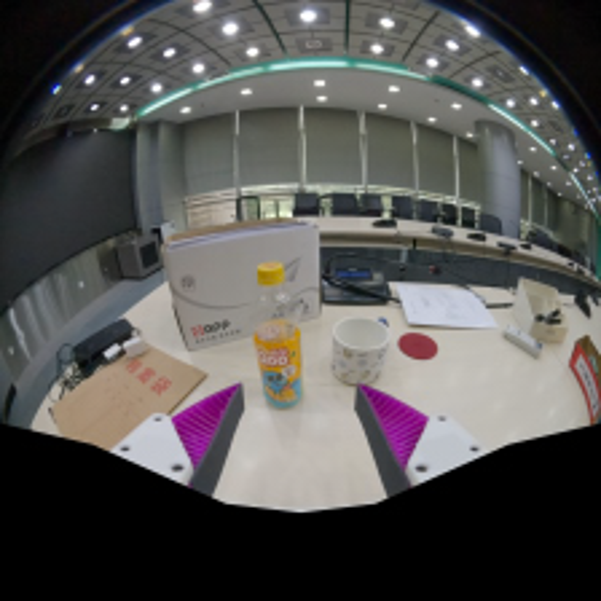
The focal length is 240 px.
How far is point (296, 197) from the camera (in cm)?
429.1
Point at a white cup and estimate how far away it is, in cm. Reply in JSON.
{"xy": [350, 350], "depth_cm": 33.4}
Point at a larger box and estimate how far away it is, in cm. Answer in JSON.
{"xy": [210, 272], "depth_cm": 40.1}
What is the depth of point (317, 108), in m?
3.800
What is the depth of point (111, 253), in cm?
293.0
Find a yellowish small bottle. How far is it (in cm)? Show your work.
Position in the image: (277, 317)
Endpoints: (255, 336), (298, 334)
Apparent span = √((298 - 255)² + (336 - 334)²) = 43 px
Actual span ≈ 5.2 cm
Distance from the camera = focal length · actual span / apparent span = 240 · 5.2 / 43 = 29.0 cm
